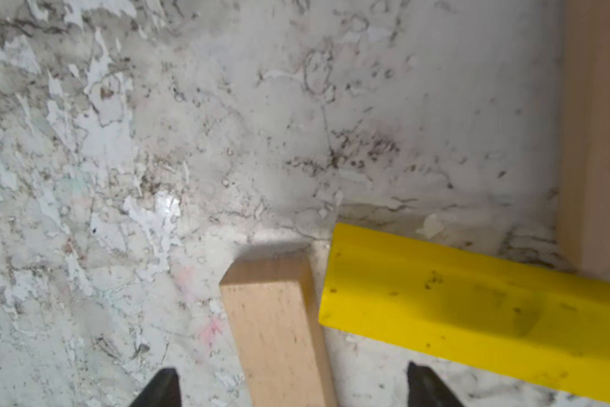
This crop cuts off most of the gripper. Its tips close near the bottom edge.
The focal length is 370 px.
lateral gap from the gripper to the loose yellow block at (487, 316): right: 58 mm
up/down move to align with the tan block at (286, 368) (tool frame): down: 28 mm
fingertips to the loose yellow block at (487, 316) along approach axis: 18 mm
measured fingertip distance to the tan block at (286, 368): 40 mm
